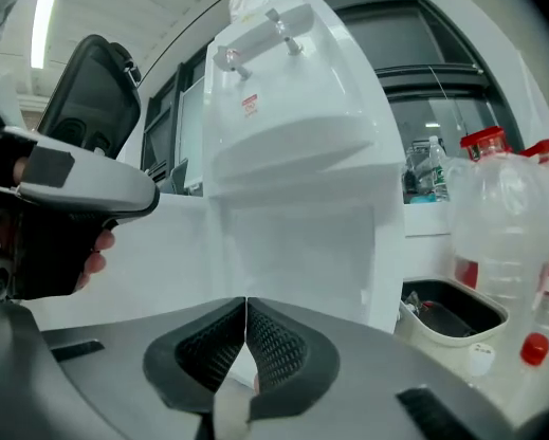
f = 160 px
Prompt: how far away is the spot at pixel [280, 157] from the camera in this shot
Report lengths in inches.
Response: 7.2 in, roughly.

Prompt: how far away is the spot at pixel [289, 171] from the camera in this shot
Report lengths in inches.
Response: 7.7 in, roughly.

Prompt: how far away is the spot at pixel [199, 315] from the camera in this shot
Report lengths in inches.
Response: 2.8 in, roughly.

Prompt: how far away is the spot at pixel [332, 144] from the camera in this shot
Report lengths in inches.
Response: 6.2 in, roughly.

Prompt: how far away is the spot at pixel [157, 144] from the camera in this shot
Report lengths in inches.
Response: 70.6 in, roughly.

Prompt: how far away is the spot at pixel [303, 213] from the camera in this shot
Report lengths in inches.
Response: 9.4 in, roughly.

